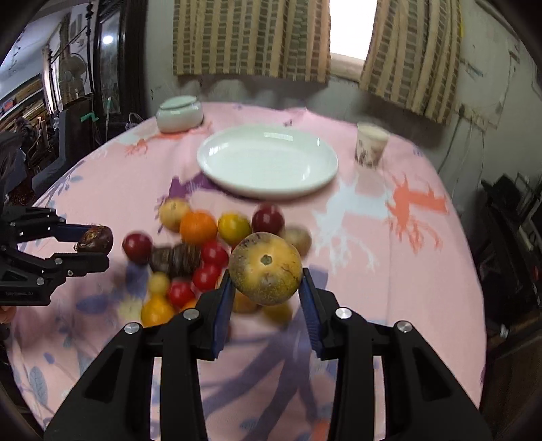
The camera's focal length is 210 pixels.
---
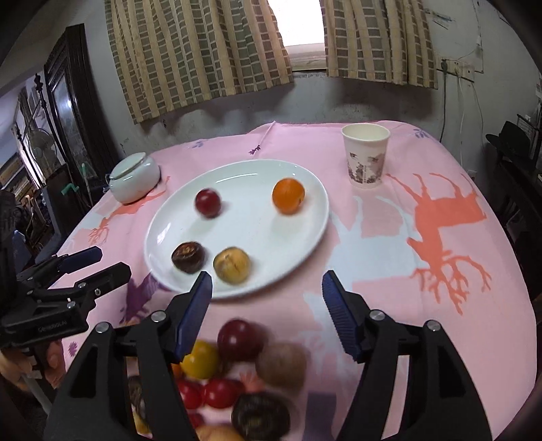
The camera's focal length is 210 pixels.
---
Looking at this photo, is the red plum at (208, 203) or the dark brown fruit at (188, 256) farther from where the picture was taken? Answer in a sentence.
Ranking the red plum at (208, 203) and the dark brown fruit at (188, 256) by depth, the farther comes out as the red plum.
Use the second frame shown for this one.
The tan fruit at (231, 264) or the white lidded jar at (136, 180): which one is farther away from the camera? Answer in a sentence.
Looking at the tan fruit at (231, 264) and the white lidded jar at (136, 180), the one further back is the white lidded jar.
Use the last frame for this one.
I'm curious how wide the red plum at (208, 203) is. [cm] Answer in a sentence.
The red plum at (208, 203) is approximately 4 centimeters in width.
